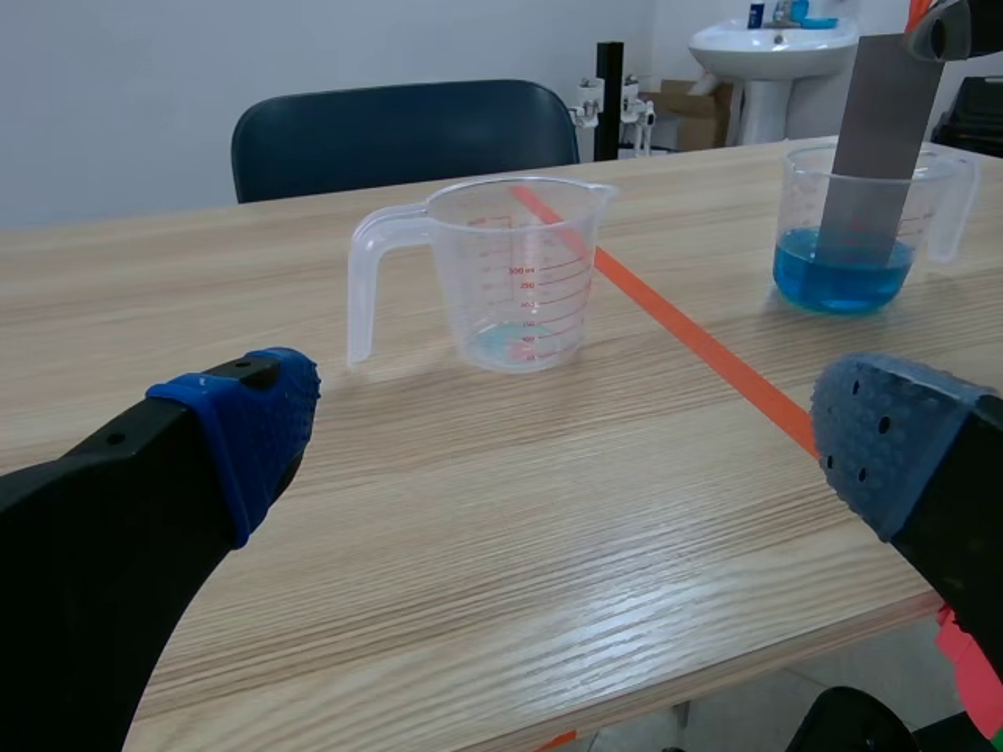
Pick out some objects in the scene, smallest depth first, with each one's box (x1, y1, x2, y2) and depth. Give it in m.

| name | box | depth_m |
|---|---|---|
| clear plastic measuring cup | [348, 177, 619, 373] | 0.282 |
| clear plastic measuring cup | [774, 144, 979, 313] | 0.354 |
| dark blue chair | [232, 80, 578, 204] | 0.734 |
| white sink | [690, 20, 859, 80] | 2.233 |
| cardboard box | [641, 80, 733, 152] | 2.497 |

